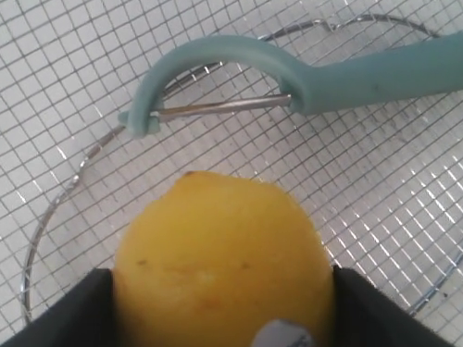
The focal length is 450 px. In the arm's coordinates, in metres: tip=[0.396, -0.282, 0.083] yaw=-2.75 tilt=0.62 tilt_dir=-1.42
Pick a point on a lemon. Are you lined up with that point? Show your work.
Lemon: pixel (223, 291)
Spot straight below the gripper: (223, 301)
Error right in the picture: about -0.004 m
Error up in the picture: about 0.003 m
Picture right, in the arm's axes = (cos(yaw), sin(yaw)) = (cos(-2.75), sin(-2.75)) = (-0.924, -0.382)
Picture up, in the arm's axes = (-sin(yaw), cos(yaw)) = (0.382, -0.924)
Move = error right * picture right + error up * picture up = -0.004 * (-0.924, -0.382) + 0.003 * (0.382, -0.924) = (0.005, -0.001) m
New position = tip + move = (0.396, -0.282) + (0.005, -0.001) = (0.401, -0.283) m
Length of the move = sqrt(0.005^2 + (-0.001)^2) = 0.005 m
Lined up (within 0.02 m)? 0.005 < 0.02, so yes
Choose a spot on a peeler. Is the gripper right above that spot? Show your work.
Peeler: pixel (368, 76)
Spot straight below the gripper: (223, 301)
Error right in the picture: about 0.059 m
Error up in the picture: about 0.080 m
Picture right, in the arm's axes = (cos(yaw), sin(yaw)) = (cos(-2.75), sin(-2.75)) = (-0.924, -0.382)
Picture up, in the arm's axes = (-sin(yaw), cos(yaw)) = (0.382, -0.924)
Move = error right * picture right + error up * picture up = 0.059 * (-0.924, -0.382) + 0.080 * (0.382, -0.924) = (-0.024, -0.096) m
New position = tip + move = (0.396, -0.282) + (-0.024, -0.096) = (0.372, -0.378) m
Length of the move = sqrt((-0.024)^2 + (-0.096)^2) = 0.099 m
Lined up (within 0.02 m)? 0.099 >= 0.02, so no
